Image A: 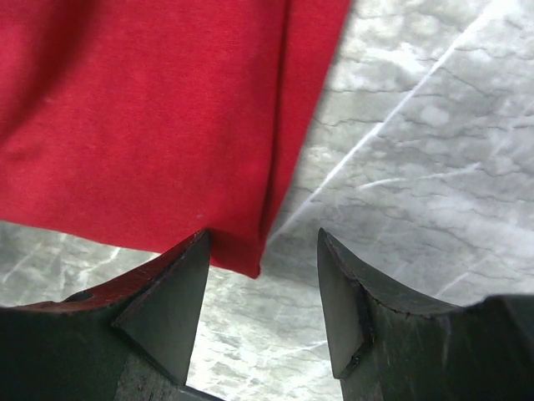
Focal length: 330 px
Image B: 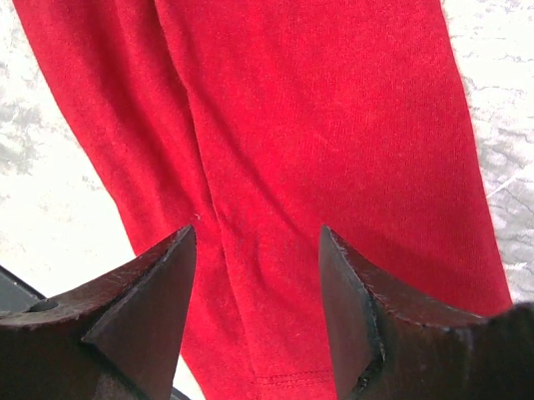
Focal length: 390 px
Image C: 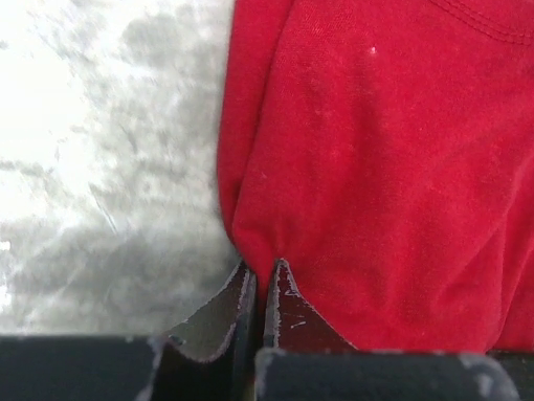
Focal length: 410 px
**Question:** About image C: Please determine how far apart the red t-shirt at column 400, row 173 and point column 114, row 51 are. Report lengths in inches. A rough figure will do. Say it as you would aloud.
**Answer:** Four inches.

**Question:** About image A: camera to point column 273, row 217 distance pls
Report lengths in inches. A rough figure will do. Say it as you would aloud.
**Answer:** Six inches.

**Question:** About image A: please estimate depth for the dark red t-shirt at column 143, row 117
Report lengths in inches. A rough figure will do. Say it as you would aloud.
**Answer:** Five inches.

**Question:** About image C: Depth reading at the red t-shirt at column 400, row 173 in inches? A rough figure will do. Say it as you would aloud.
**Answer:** Six inches.

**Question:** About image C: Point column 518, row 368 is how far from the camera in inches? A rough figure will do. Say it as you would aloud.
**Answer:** Eight inches.

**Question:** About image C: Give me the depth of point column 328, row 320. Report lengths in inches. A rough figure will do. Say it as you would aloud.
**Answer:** Six inches.

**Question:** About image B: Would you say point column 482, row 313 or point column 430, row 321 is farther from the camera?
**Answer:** Point column 482, row 313.

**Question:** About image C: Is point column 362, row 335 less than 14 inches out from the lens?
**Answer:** Yes.

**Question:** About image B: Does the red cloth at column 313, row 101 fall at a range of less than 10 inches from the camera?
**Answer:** Yes.

